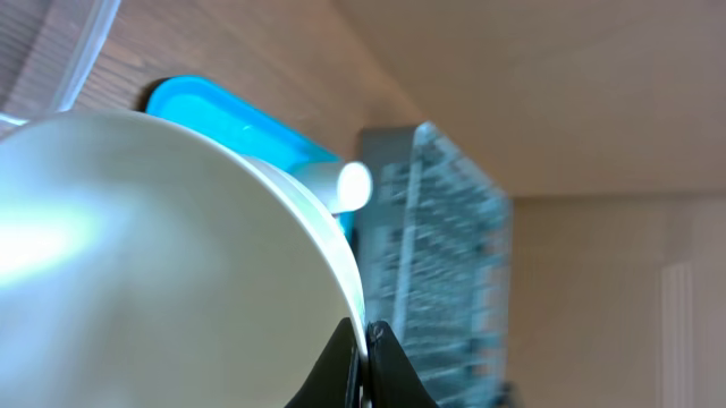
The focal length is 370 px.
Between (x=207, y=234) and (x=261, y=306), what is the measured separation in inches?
1.24

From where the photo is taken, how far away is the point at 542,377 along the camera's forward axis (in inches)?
41.74

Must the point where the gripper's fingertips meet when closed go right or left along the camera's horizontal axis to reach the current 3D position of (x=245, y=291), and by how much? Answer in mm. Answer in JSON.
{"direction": "left", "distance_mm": 41}

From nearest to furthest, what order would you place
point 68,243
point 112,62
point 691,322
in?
point 68,243, point 112,62, point 691,322

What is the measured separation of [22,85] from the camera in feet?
0.863

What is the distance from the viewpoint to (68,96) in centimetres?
20.7

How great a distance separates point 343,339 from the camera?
79 millimetres

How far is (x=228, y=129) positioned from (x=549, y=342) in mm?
1082

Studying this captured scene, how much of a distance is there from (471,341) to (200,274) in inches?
29.97

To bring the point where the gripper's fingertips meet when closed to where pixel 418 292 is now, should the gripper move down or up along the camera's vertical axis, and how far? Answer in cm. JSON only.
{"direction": "down", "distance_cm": 11.0}

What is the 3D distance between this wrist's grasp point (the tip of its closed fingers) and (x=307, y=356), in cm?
3.7

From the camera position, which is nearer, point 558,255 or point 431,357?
point 431,357

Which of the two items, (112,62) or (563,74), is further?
(563,74)

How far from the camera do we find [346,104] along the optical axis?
1.876 ft

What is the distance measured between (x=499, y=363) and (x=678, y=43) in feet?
2.353

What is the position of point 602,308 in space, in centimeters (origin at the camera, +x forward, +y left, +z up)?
(103.2, -67.5, -29.4)

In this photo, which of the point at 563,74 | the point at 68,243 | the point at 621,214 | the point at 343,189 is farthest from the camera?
the point at 621,214

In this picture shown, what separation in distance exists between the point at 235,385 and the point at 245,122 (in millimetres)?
337

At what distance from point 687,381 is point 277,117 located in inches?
45.67

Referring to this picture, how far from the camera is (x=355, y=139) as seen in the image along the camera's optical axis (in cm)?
58.9

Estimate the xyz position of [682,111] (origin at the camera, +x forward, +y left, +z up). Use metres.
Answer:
(0.660, -0.576, 0.169)

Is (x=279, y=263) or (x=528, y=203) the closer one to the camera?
(x=279, y=263)

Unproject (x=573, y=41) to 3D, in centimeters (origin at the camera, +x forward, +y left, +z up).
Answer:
(54.5, -31.3, 24.4)

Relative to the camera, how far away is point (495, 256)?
34.56 inches

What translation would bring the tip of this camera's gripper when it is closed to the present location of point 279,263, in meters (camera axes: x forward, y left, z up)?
(0.025, 0.027, 0.015)

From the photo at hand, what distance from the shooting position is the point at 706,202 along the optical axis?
977 millimetres

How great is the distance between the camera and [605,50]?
1.811 feet
